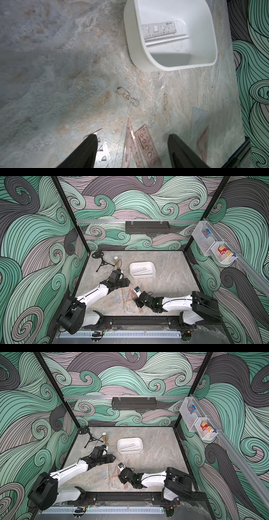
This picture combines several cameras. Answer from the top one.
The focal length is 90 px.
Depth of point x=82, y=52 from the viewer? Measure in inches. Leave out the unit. 6.1
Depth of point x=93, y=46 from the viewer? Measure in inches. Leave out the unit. 6.4
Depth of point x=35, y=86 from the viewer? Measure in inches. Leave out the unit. 4.9
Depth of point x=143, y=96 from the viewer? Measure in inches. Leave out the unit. 8.0
